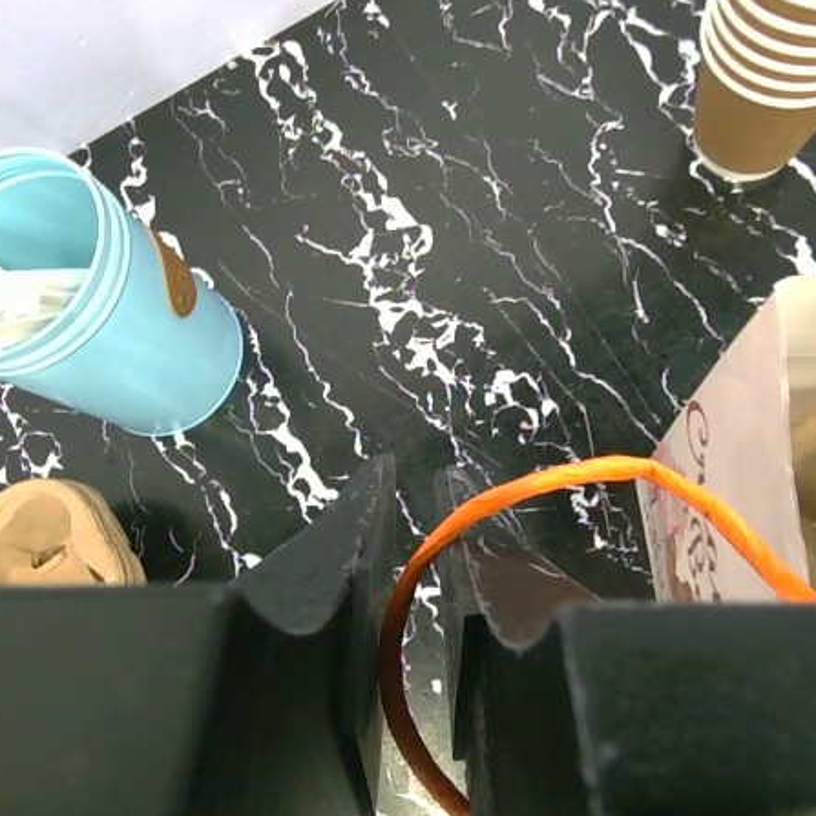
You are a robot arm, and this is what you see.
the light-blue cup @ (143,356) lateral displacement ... left 144 mm
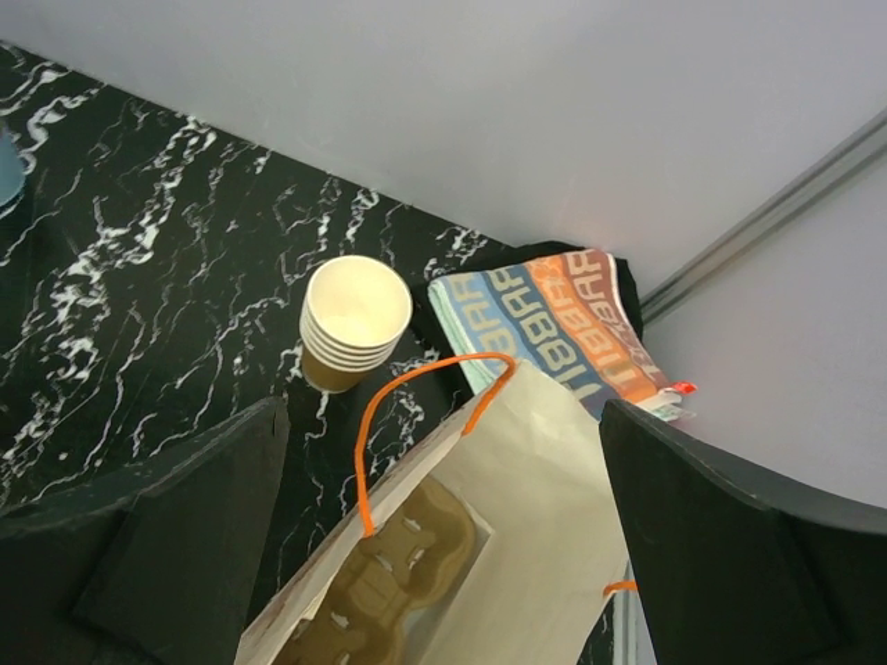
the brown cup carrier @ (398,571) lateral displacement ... left 42 mm
